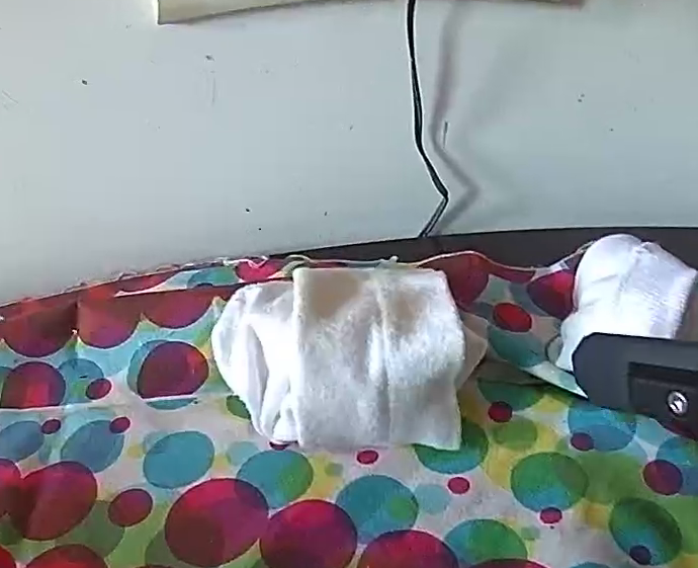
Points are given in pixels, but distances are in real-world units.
Measure how far the spot at column 386, row 146 and the spot at column 410, row 182 are from each other. A rough figure will do.
Answer:
1 inch
Measure how far the spot at column 378, row 439 and the spot at column 552, row 325 are from each other.
(A) 4 inches
(B) 9 inches
Answer:
(A) 4 inches
Measure how far the spot at column 626, row 182 and the spot at column 562, row 24 are from each other.
(A) 2 inches
(B) 8 inches
(C) 4 inches
Answer:
(C) 4 inches
Compute the depth of the spot at column 410, row 182 in camera coordinates.
(A) 12 inches
(B) 6 inches
(C) 25 inches
Answer:
(A) 12 inches
Looking at this photo, is the spot at column 562, row 24 or the spot at column 378, row 439 farther from where the picture was taken?
(A) the spot at column 378, row 439
(B) the spot at column 562, row 24
Answer:
(B) the spot at column 562, row 24
Farther one, the spot at column 626, row 182 or the spot at column 552, row 325?
(A) the spot at column 626, row 182
(B) the spot at column 552, row 325
Answer:
(A) the spot at column 626, row 182
